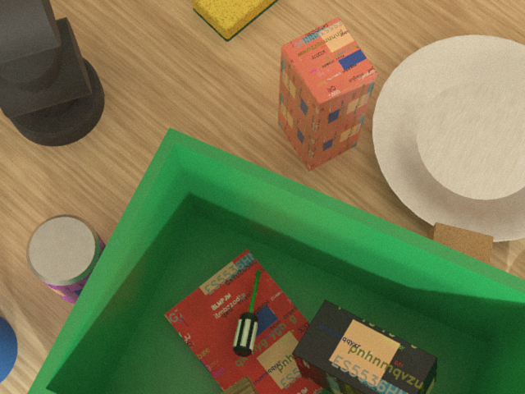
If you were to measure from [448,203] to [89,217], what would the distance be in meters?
0.415

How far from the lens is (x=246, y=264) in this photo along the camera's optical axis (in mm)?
901

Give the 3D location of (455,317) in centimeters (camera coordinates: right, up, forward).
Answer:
(20.2, -12.6, 84.6)

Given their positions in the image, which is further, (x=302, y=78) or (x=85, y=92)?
(x=85, y=92)

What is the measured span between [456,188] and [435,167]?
0.111 ft

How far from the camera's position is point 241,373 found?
864 mm

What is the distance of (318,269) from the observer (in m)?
0.912

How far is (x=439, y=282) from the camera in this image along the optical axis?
761mm

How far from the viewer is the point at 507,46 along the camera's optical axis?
0.981 metres

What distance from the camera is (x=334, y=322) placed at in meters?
0.792

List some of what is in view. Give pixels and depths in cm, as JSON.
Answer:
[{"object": "book", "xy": [218, 324], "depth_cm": 88.0}, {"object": "can", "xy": [64, 254], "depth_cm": 80.8}]

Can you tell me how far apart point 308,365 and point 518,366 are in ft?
0.648

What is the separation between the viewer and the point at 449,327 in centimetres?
89.2

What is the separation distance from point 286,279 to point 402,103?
254 millimetres

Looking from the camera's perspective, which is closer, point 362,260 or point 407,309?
point 362,260

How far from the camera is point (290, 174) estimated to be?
0.951 meters

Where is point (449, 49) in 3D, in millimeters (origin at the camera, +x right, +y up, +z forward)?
(227, 179, 982)

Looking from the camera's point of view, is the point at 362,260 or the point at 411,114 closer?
the point at 362,260
